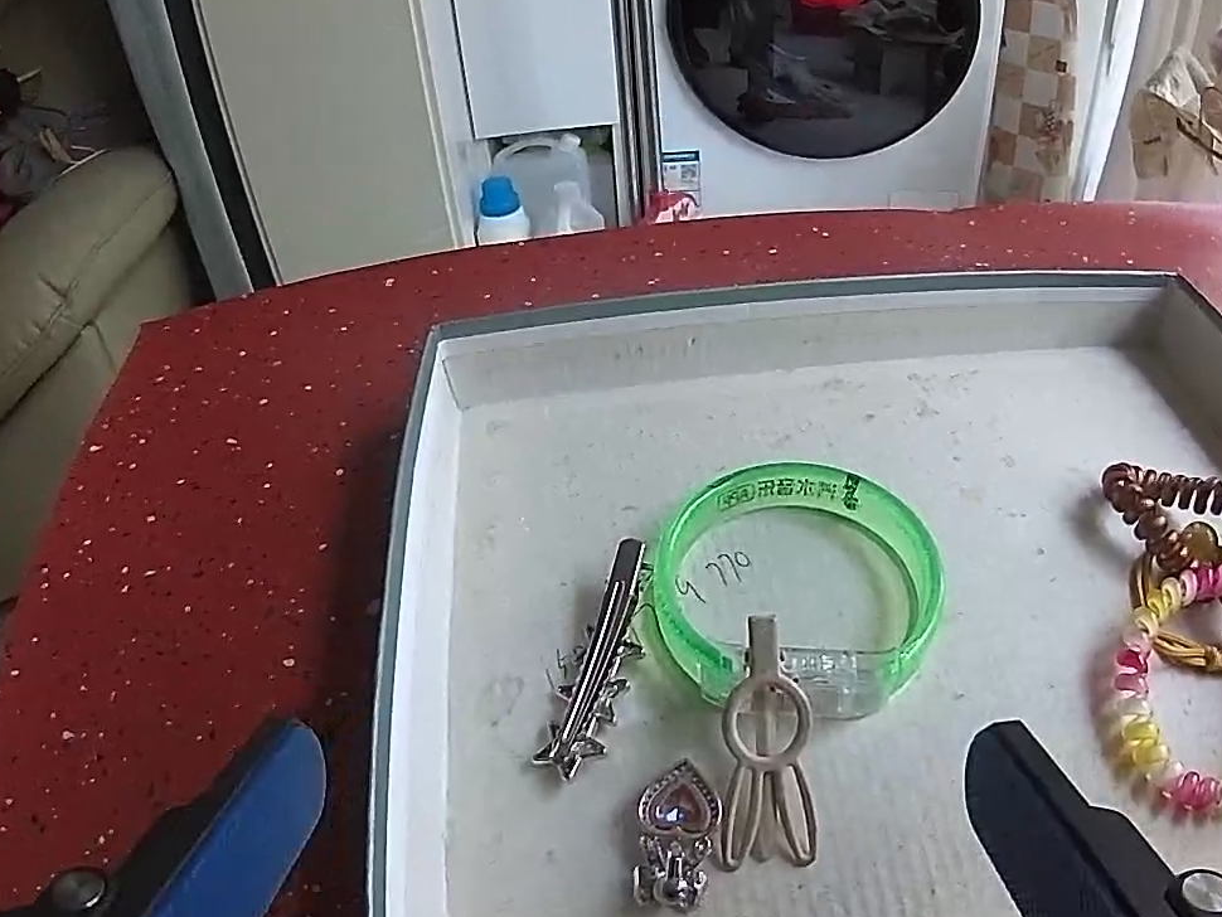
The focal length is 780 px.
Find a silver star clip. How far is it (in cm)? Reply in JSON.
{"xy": [592, 675], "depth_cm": 18.2}
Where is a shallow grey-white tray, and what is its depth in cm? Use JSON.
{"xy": [410, 600], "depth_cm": 18.2}
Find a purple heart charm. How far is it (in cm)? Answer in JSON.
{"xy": [680, 833], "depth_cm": 15.5}
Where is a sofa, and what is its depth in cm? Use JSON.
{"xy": [6, 297], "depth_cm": 55.1}
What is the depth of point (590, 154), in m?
1.172
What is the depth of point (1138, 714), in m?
0.161
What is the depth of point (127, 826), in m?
0.166
